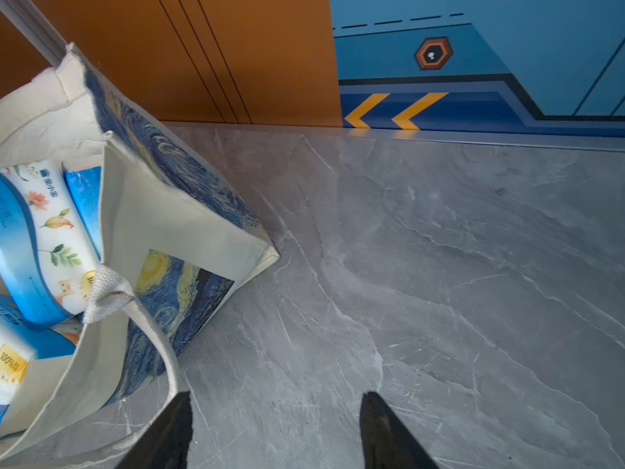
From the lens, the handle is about 0.192 m away.
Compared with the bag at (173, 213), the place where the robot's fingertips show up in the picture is lower.
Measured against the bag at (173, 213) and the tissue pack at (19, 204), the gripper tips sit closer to the bag.
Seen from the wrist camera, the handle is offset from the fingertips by 0.113 m left.
